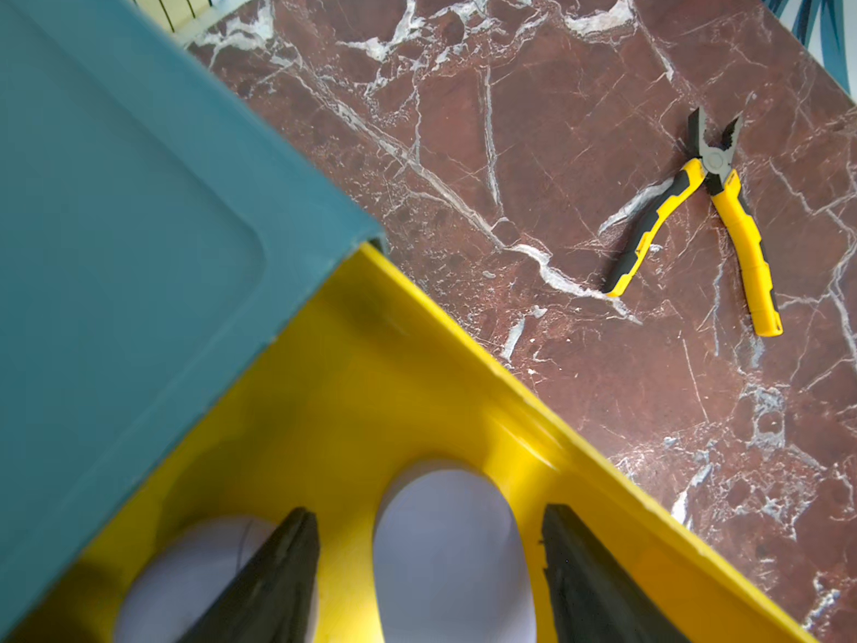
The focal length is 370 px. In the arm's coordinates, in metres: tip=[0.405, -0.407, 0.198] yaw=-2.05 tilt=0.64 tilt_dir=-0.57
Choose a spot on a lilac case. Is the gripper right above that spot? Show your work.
Lilac case: at (450, 554)
Where the gripper would land: (429, 521)
Offset right in the picture ~ 0.005 m
Offset up in the picture ~ -0.006 m
Picture right, in the arm's axes = (cos(yaw), sin(yaw)) = (cos(-2.05), sin(-2.05)) = (-0.461, -0.887)
Picture up, in the arm's axes = (-sin(yaw), cos(yaw)) = (0.887, -0.461)
Move = offset right * picture right + offset up * picture up = 0.005 * (-0.461, -0.887) + (-0.006) * (0.887, -0.461) = (-0.008, -0.002) m
New position = tip + move = (0.405, -0.407) + (-0.008, -0.002) = (0.397, -0.409) m
Length of the move = sqrt((-0.008)**2 + (-0.002)**2) = 0.008 m
Lined up (within 0.02 m)? 0.008 < 0.02, so yes
